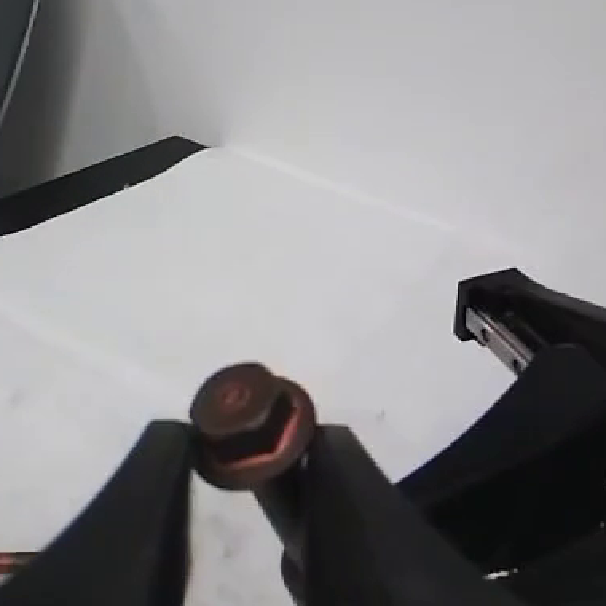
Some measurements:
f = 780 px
Input: Width across the rusty bolt at (252, 417), please. Reply in plain English.
Output: The true width of the rusty bolt at (252, 417) is 17mm.
Input: Where along the depth axis is the rusty bolt at (252, 417), counting from the camera? Reply in plain English.
Output: The rusty bolt at (252, 417) has a depth from the camera of 109mm.
